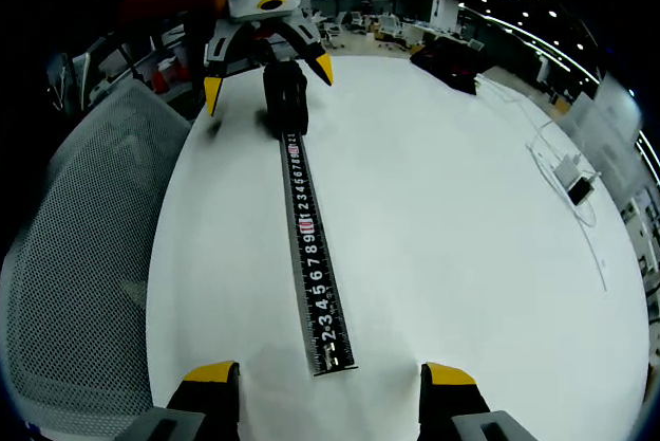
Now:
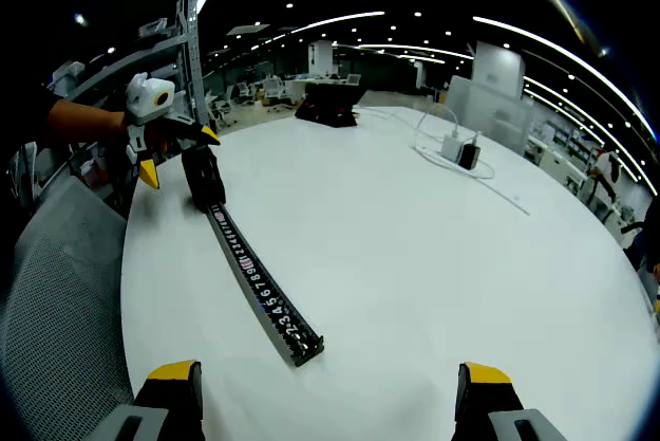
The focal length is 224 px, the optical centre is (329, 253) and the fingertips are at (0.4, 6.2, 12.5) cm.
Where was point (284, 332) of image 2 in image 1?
[319, 336]
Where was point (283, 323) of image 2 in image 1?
[322, 323]
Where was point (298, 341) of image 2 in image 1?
[329, 353]
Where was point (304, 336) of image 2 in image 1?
[338, 350]
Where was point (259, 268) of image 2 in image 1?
[319, 238]
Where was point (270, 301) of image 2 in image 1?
[318, 289]
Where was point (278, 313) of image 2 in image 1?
[321, 308]
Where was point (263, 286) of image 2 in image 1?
[316, 264]
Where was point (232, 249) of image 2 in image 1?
[296, 199]
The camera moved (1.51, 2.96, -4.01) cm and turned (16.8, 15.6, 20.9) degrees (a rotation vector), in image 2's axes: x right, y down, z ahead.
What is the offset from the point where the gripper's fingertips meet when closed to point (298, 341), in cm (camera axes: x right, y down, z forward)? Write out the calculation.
Match in image 1: (329, 353)
Lens distortion: small
Without the rotation = (329, 353) rotated by (-16.8, -15.6, -20.9) degrees = (320, 452)
Shift in y = 452 - 341 = 111 px
Pixels from centre = 452 - 253 = 199 px
Depth = (focal length × move down - pixels from centre × move ahead) / shift = (224 × 2.96 - 199 × (-4.01)) / 111 = (663.04 - (-797.99)) / 111 = 1461.03 / 111 = 13.2 cm
Right of the camera ≈ -1.9 cm
Down from the camera ≈ 5.4 cm
Offset = (right, down, depth) - fingertips = (-1.9, 5.4, 13.2) - (0.4, 6.2, 12.5) = (-2.3, -0.8, 0.7) cm
If I closed now, would that point be between the fingertips? maybe
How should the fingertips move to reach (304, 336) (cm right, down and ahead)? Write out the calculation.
Match in image 1: (338, 350)
Lens distortion: small
Without the rotation = (338, 350) rotated by (-16.8, -15.6, -20.9) degrees = (328, 441)
Shift in y = 441 - 336 = 105 px
Pixels from centre = 441 - 253 = 188 px
Depth = (focal length × move down - pixels from centre × move ahead) / shift = (224 × 2.96 - 188 × (-4.01)) / 105 = (663.04 - (-753.88)) / 105 = 1416.92 / 105 = 13.5 cm
Right of the camera ≈ -1.6 cm
Down from the camera ≈ 5.3 cm
Offset = (right, down, depth) - fingertips = (-1.6, 5.3, 13.5) - (0.4, 6.2, 12.5) = (-2.0, -0.9, 1.0) cm
If I closed now, would that point be between the fingertips? maybe
